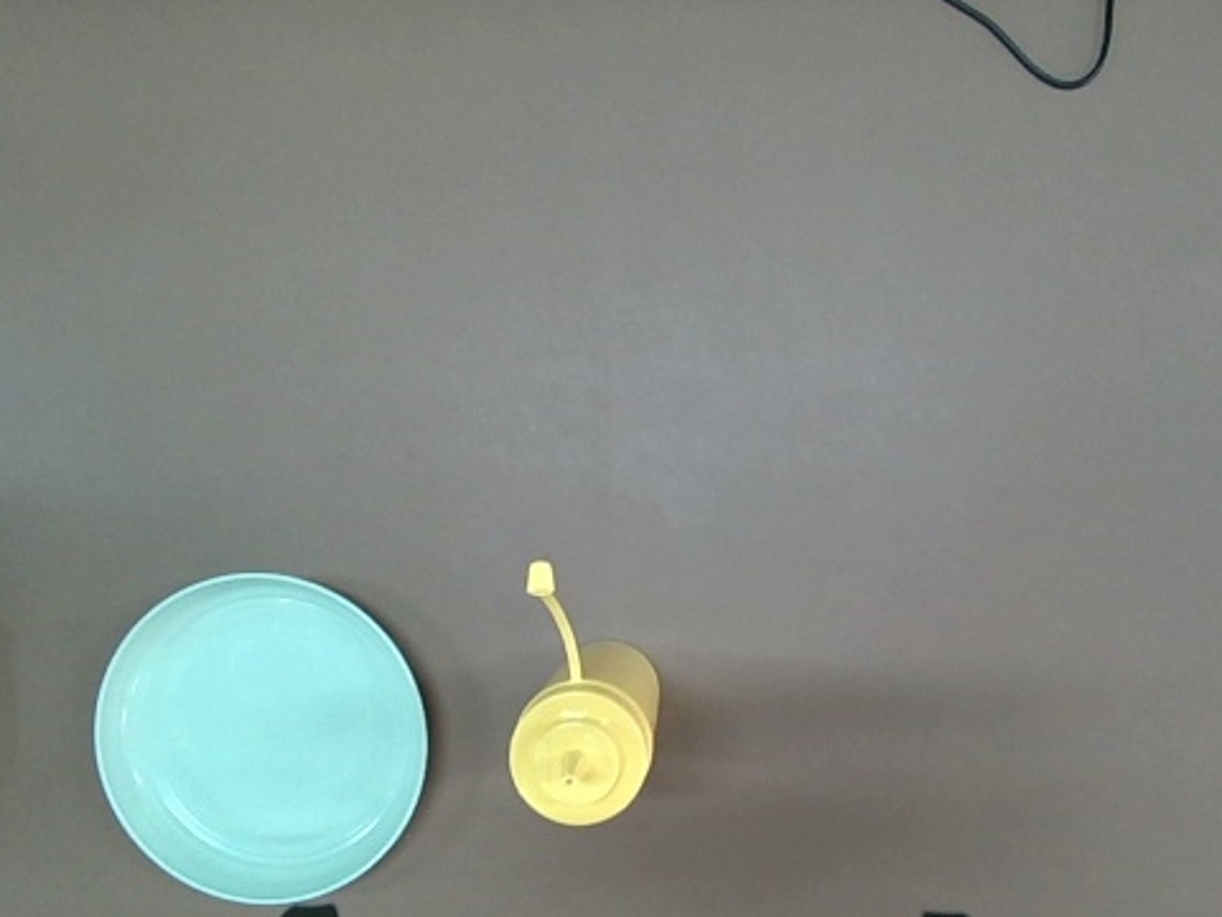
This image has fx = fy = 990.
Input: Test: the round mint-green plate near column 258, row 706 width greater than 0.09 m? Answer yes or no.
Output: yes
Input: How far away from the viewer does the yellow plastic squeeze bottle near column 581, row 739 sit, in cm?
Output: 42.4 cm
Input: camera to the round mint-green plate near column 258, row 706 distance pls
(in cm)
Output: 59.5 cm
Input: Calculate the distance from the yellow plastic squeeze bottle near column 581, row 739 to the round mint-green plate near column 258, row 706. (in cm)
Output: 27.7 cm
